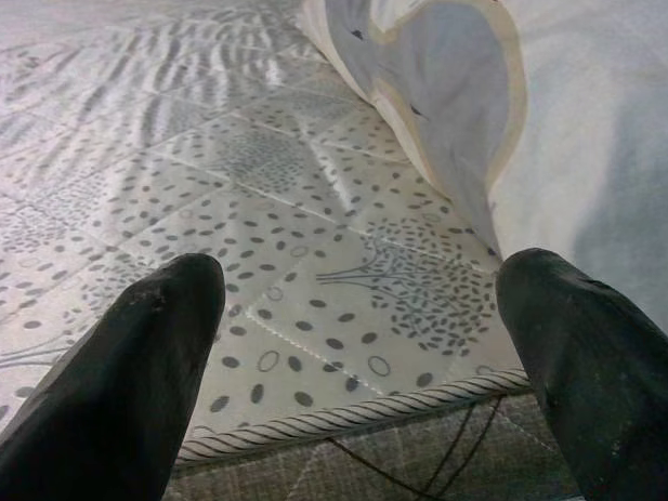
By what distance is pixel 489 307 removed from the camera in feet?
0.725

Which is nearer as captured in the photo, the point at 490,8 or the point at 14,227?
the point at 490,8

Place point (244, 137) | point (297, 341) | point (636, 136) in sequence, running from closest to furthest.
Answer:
point (636, 136) < point (297, 341) < point (244, 137)

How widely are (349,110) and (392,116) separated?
0.394 ft

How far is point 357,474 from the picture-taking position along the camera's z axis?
0.176 meters

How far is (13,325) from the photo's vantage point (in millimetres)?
222

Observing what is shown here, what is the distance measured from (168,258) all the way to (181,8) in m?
0.742

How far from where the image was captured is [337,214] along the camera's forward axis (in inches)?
11.54

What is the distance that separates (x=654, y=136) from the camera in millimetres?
140

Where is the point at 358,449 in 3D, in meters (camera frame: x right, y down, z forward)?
(0.010, 0.080, 0.176)

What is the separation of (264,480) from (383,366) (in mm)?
67

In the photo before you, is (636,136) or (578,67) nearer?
(636,136)

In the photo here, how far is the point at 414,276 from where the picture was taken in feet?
0.796

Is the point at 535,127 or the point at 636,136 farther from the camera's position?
the point at 535,127

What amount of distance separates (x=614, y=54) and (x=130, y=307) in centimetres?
18.0

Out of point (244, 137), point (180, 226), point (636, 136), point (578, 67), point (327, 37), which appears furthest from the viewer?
point (327, 37)

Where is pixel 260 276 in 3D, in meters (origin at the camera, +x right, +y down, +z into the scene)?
(-0.041, 0.014, 0.244)

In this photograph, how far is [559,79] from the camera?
167 millimetres

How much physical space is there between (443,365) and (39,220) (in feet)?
0.904

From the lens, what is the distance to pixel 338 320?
0.218m

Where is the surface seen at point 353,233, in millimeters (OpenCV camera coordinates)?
(12, -11, 276)

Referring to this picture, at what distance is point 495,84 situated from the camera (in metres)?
0.194
